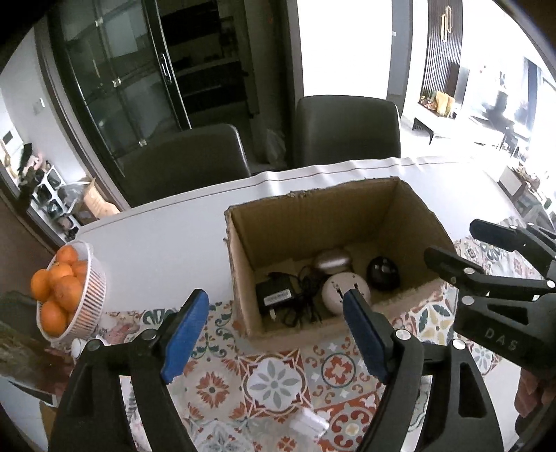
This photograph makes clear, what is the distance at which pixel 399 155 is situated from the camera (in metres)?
0.66

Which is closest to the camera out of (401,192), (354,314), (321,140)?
(354,314)

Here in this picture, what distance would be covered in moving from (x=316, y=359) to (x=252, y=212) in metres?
0.22

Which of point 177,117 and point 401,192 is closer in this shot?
point 401,192

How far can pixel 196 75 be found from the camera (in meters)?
2.15

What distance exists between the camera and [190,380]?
256 millimetres

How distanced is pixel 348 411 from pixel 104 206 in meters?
1.90

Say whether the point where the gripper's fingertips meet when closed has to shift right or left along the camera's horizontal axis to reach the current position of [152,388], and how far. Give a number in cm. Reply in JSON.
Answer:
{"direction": "left", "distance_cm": 4.0}

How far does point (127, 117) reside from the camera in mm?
1006

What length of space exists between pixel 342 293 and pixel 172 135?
0.56 metres

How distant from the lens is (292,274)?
33.6cm

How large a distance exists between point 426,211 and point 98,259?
0.68 m

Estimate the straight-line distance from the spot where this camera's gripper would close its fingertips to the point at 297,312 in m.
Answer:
0.18

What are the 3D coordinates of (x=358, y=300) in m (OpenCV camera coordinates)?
(0.043, 0.033, 0.101)

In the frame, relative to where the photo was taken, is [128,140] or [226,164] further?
[128,140]

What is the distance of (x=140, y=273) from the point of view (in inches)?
14.85

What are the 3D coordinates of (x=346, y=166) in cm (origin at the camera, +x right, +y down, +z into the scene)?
(18.1, -17.9, 50.5)

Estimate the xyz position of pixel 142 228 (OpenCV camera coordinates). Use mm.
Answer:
(-326, -18, 451)

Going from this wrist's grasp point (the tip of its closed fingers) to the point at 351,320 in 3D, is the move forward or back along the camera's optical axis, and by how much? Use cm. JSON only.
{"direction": "back", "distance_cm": 2.7}

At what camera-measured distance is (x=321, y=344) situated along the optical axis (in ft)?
0.91

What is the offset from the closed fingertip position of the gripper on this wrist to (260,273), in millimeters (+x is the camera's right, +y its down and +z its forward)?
(-25, 26, 214)

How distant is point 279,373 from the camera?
260mm

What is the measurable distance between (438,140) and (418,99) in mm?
578

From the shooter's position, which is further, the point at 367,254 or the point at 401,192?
the point at 367,254

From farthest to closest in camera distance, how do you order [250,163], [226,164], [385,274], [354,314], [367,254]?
[250,163], [226,164], [367,254], [385,274], [354,314]

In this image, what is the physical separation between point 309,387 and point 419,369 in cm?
25.2

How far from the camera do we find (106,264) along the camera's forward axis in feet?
1.31
